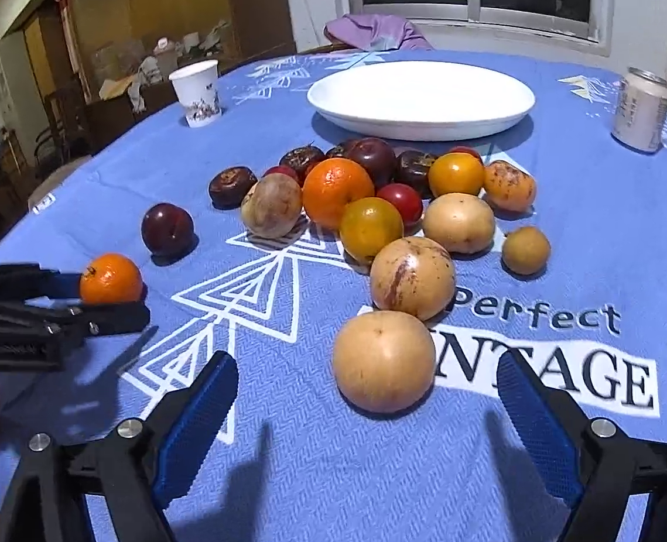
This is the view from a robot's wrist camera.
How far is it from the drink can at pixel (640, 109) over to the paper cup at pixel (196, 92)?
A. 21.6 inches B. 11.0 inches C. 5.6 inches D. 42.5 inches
A
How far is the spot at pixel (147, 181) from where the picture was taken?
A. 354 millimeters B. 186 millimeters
A
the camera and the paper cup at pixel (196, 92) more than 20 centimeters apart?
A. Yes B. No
A
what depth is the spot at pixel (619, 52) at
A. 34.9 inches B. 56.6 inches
A
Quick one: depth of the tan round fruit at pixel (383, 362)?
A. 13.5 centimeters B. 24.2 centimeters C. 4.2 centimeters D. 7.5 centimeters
A
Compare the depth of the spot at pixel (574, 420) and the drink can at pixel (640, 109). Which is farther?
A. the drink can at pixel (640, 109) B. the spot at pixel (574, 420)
A
